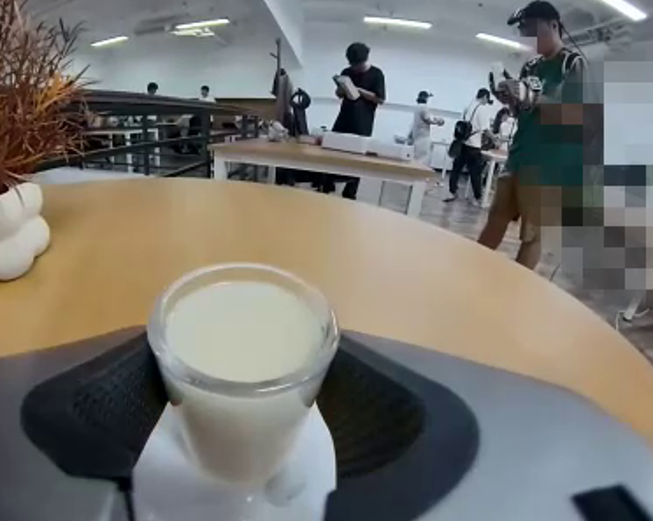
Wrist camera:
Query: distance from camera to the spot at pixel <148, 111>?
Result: 0.927 m.
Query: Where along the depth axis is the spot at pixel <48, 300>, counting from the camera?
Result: 0.141 m.
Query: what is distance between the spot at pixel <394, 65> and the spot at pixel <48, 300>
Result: 6.720 m.
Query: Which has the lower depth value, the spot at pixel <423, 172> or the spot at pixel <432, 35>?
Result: The spot at pixel <423, 172>.
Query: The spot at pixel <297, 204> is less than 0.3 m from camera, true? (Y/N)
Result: N.
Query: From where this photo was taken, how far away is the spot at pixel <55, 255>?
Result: 0.189 m.
